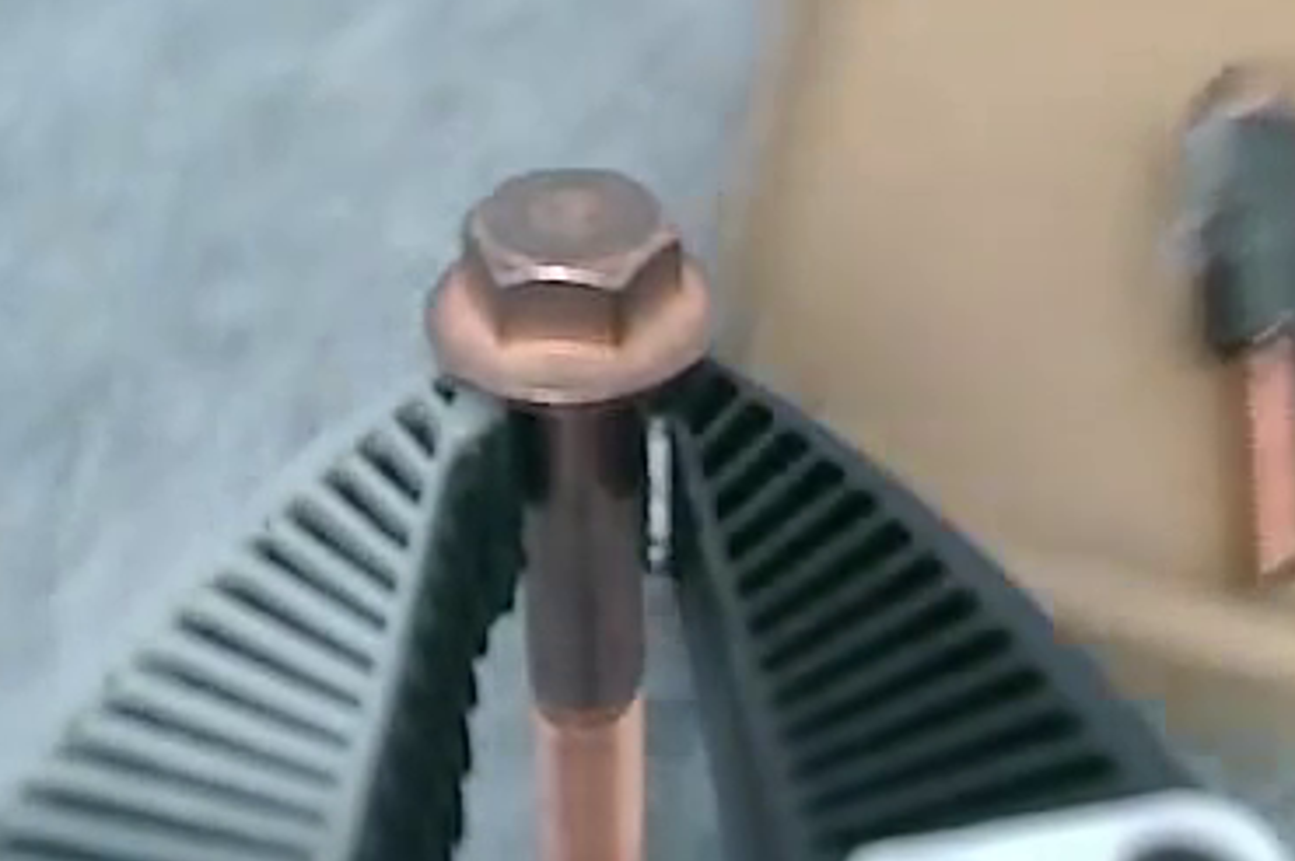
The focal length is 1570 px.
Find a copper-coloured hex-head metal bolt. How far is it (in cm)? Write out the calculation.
Location: (1251, 127)
Edge pixels: (1253, 64), (1253, 561)
Apparent size = 561 - 64 = 497 px
Real size ≈ 7.2 cm
Distance = focal length × real size / apparent size = 1570 × 7.2 / 497 = 22.7 cm
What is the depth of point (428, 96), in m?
0.222
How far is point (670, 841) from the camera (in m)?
0.183
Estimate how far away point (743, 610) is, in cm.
9.5
